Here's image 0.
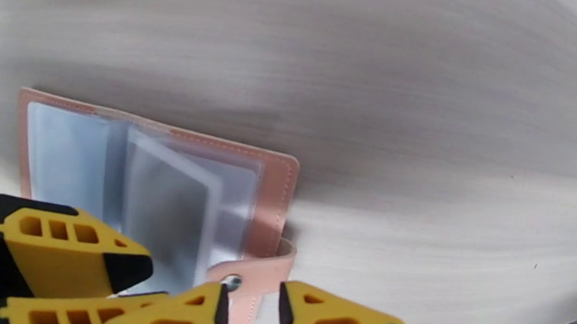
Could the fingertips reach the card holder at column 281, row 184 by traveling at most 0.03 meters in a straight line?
No.

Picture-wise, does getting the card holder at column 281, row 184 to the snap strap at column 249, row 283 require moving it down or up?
Down.

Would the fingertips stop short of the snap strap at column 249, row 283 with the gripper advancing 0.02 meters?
Yes.

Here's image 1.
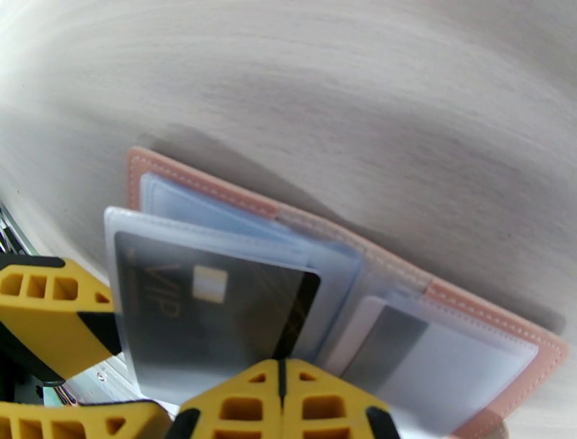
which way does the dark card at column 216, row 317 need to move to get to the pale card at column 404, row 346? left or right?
Right.

